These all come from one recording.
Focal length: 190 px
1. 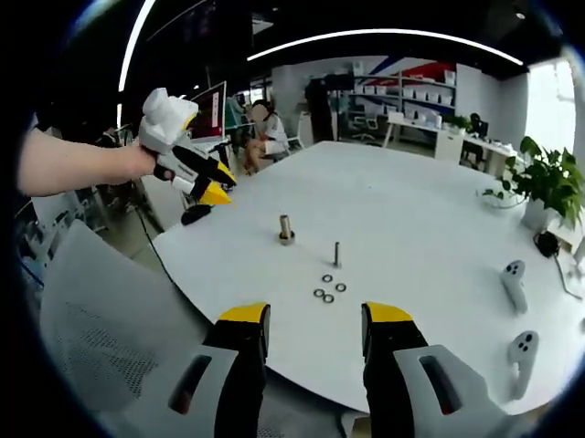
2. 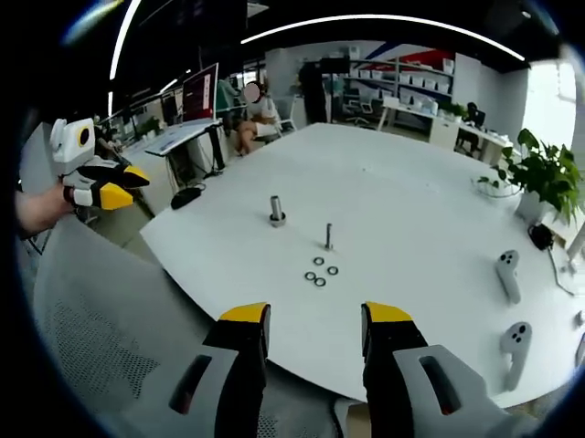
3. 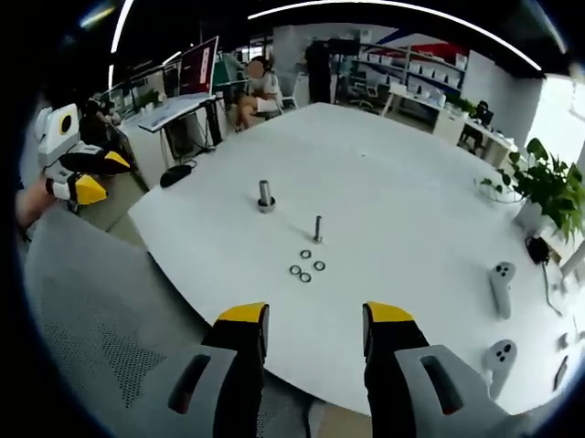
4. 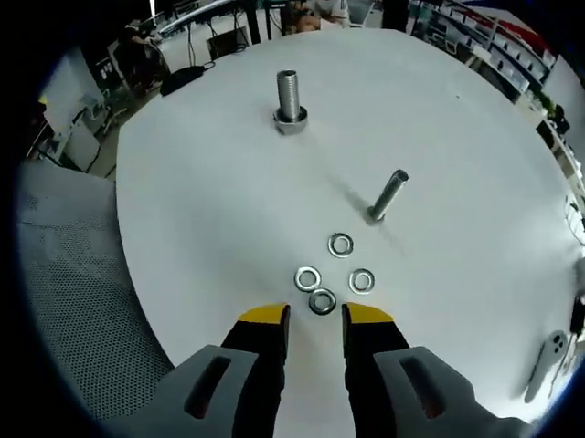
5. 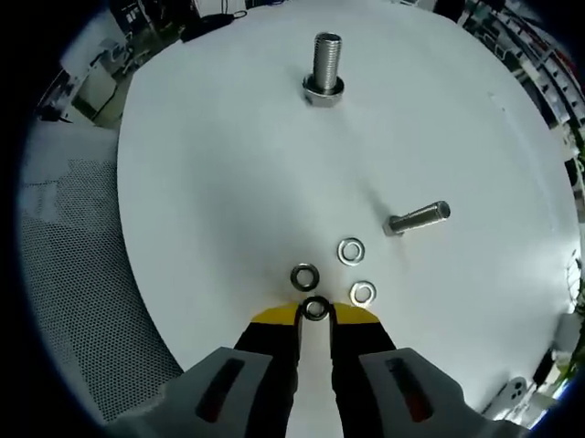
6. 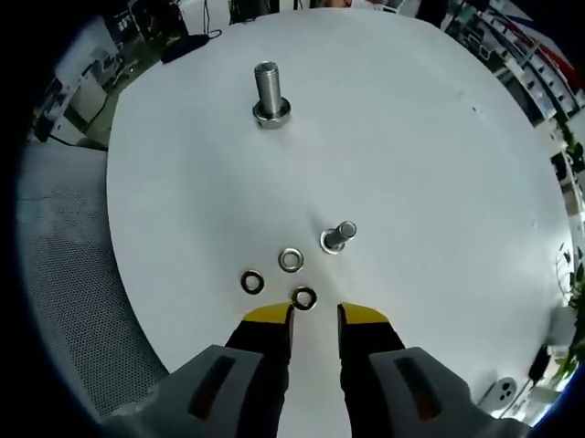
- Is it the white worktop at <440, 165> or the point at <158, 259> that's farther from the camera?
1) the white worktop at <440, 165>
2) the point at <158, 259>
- 1
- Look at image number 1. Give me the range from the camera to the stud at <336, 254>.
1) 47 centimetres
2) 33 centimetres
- 2
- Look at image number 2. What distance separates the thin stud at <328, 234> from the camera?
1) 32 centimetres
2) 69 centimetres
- 1
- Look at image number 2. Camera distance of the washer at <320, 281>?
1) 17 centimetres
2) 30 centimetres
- 2
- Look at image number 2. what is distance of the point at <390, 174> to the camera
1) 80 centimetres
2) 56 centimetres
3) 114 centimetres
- 2
